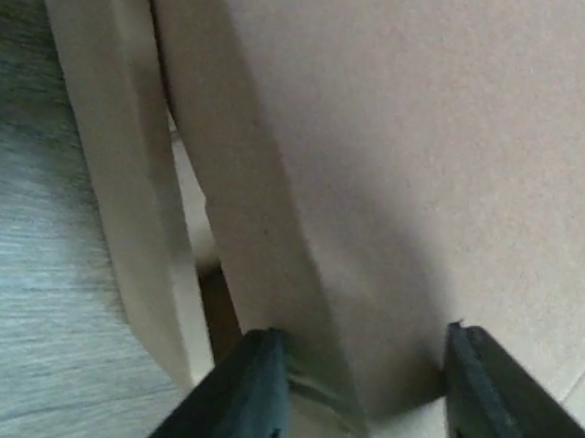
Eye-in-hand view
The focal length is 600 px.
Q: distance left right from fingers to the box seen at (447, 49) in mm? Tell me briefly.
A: 14mm to the right, roughly.
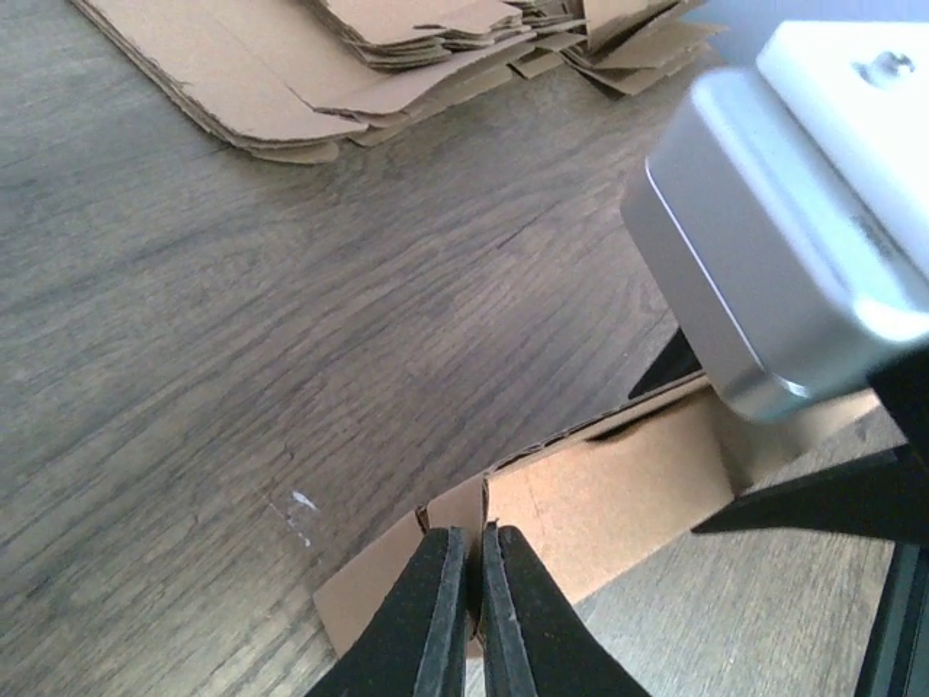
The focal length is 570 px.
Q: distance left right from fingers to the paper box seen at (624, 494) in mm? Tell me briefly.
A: 36mm to the right, roughly.
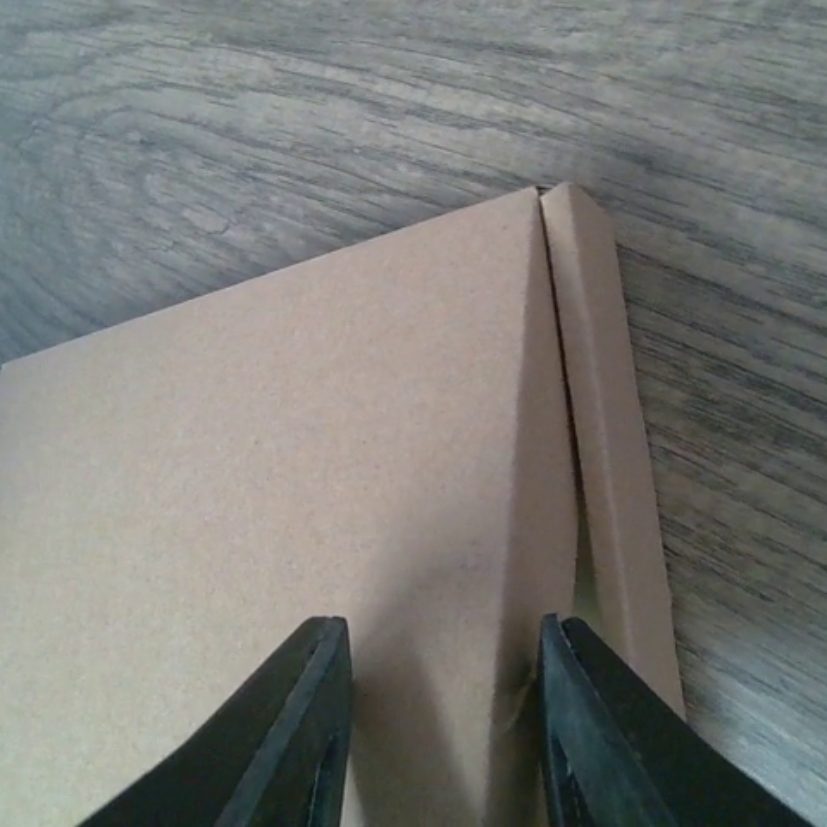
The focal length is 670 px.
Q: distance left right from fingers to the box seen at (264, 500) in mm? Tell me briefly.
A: 34mm to the left, roughly.
